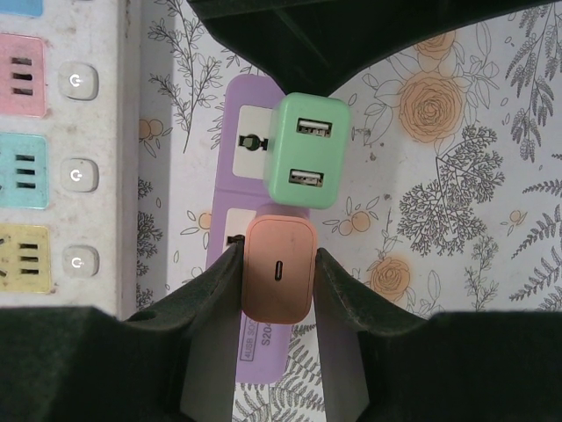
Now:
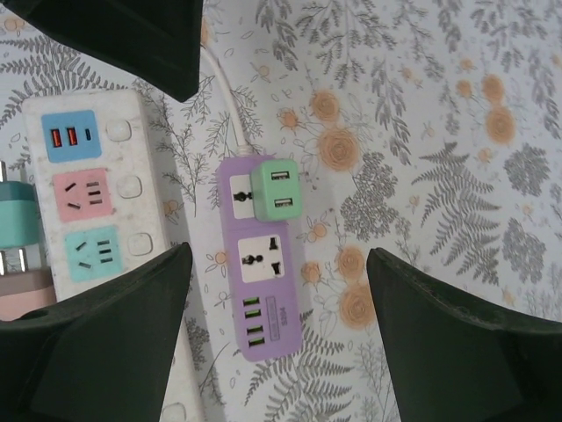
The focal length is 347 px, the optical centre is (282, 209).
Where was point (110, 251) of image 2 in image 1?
[33, 173]
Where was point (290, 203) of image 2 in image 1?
[318, 181]
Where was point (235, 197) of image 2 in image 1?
[242, 141]
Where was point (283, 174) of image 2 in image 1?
[321, 126]
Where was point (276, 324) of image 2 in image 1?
[252, 341]
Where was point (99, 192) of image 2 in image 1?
[30, 77]
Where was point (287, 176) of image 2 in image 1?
[328, 131]
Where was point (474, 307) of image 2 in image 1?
on the gripper
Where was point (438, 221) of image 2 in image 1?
[541, 258]
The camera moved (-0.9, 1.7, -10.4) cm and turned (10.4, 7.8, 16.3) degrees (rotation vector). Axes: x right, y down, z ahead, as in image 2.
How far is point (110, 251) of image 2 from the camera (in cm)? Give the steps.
Same point in image 1: (33, 173)
Lens distortion: small
Corrected for the turn = (33, 173) rotated by (-10.4, -7.8, -16.3) degrees = (-42, 324)
Disparity in x = -42 - 110 = -152 px
Pixels from centre = -42 - 282 = -324 px
Depth = (focal length * move right - pixels from centre * move ahead) / disparity = (347 * (-0.9) - (-324) * (-10.4)) / (-152) = (-312.3 - 3369.6) / (-152) = -3681.9 / (-152) = 24.2 cm
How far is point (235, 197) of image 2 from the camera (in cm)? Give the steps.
Same point in image 1: (242, 141)
Lens distortion: small
Corrected for the turn = (242, 141) rotated by (-10.4, -7.8, -16.3) degrees = (186, 224)
Disparity in x = 186 - 235 = -49 px
Pixels from centre = 186 - 282 = -96 px
Depth = (focal length * move right - pixels from centre * move ahead) / disparity = (347 * (-0.9) - (-96) * (-10.4)) / (-49) = (-312.3 - 998.4) / (-49) = -1310.7 / (-49) = 26.7 cm
